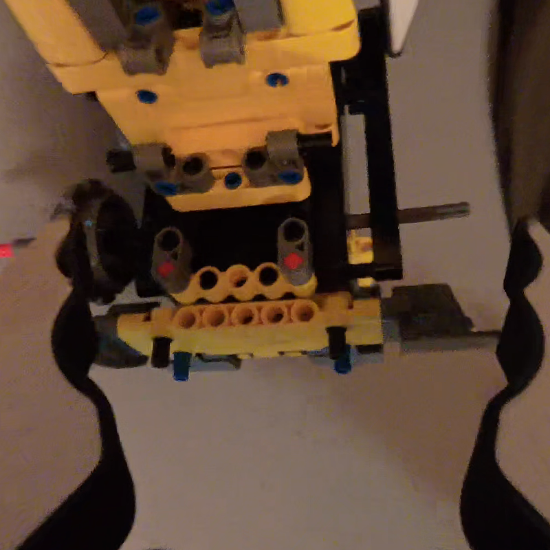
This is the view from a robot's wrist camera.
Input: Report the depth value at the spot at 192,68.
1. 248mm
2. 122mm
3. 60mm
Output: 2
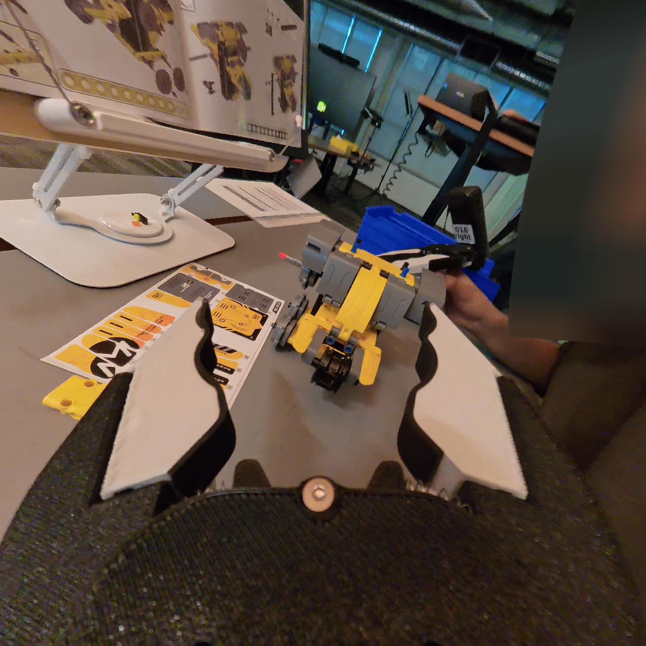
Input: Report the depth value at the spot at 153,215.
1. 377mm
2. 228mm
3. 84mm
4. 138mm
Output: 1
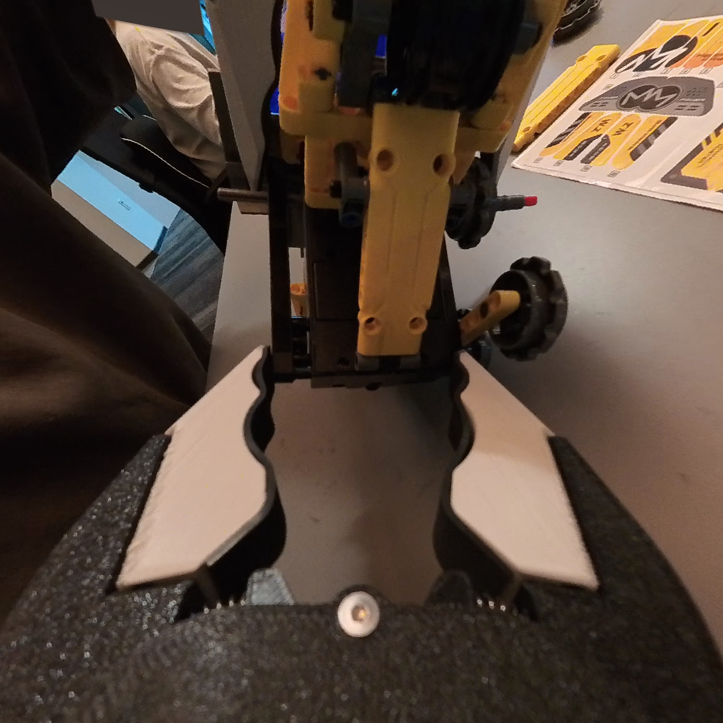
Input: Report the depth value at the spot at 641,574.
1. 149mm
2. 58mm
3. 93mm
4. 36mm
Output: 2
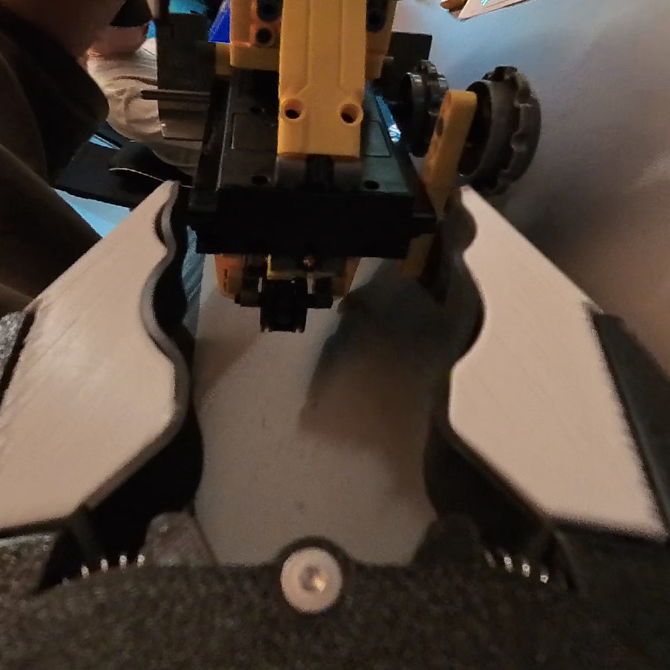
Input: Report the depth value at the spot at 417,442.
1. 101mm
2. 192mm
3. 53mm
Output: 2
